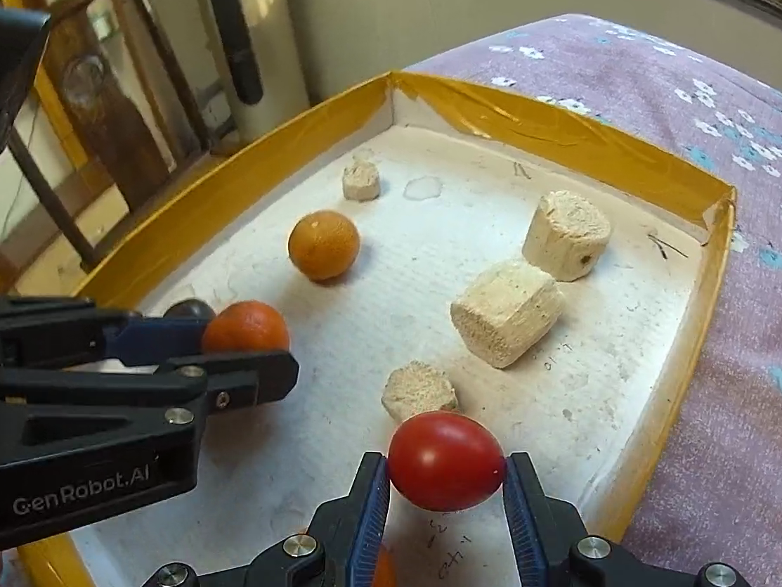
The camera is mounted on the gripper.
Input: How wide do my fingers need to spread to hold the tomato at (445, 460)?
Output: 30 millimeters
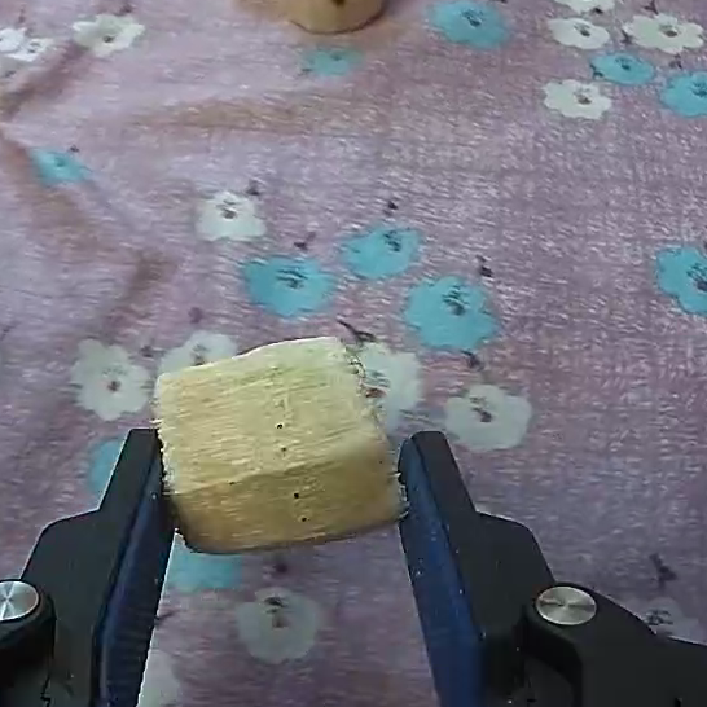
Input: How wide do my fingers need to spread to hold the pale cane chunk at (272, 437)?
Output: 32 millimeters
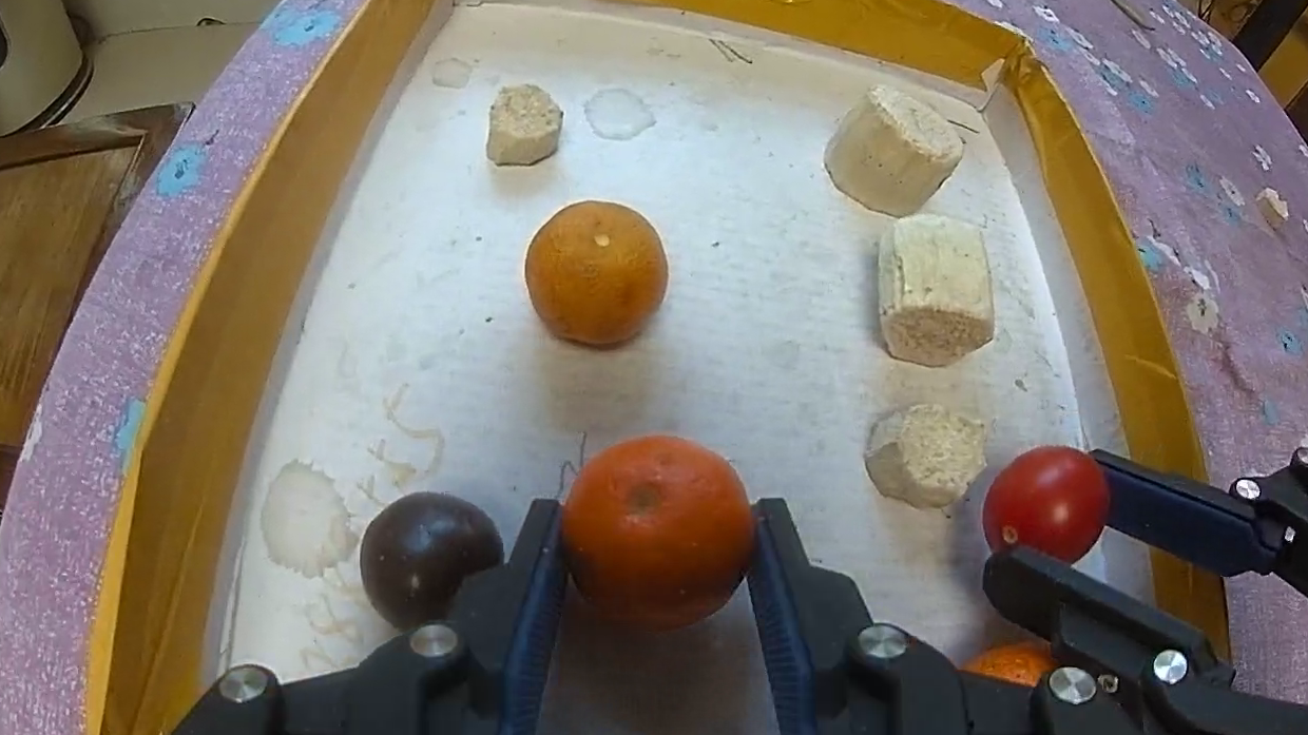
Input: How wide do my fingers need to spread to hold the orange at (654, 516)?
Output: 33 millimeters
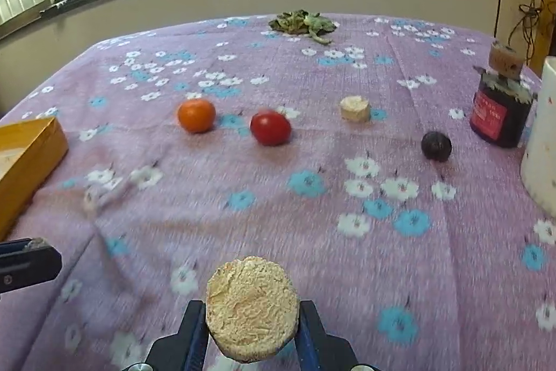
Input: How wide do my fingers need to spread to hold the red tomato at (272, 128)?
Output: 34 millimeters
